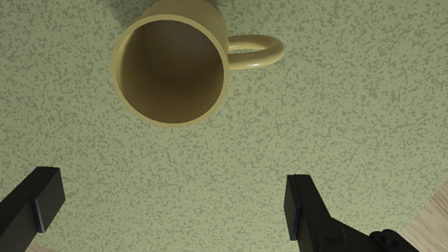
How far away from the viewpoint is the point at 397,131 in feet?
1.071

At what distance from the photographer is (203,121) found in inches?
12.78

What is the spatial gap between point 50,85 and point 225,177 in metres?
0.170

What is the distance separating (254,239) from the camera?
1.260 feet

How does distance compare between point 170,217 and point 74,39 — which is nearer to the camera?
point 74,39

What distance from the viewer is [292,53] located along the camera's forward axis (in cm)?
29.7

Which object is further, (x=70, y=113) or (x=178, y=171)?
(x=178, y=171)

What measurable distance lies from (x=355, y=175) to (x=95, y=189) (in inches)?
9.56

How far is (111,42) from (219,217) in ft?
0.628

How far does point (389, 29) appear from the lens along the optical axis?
0.943 ft

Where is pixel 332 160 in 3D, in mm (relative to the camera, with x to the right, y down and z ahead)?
(97, 31, 341)

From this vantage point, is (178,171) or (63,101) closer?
(63,101)

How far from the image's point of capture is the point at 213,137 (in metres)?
0.332

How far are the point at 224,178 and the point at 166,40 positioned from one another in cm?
13.6

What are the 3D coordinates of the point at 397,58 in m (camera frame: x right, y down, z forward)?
(0.136, -0.053, 0.298)

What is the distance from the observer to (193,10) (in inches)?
9.09

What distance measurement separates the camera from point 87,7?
28.4 cm
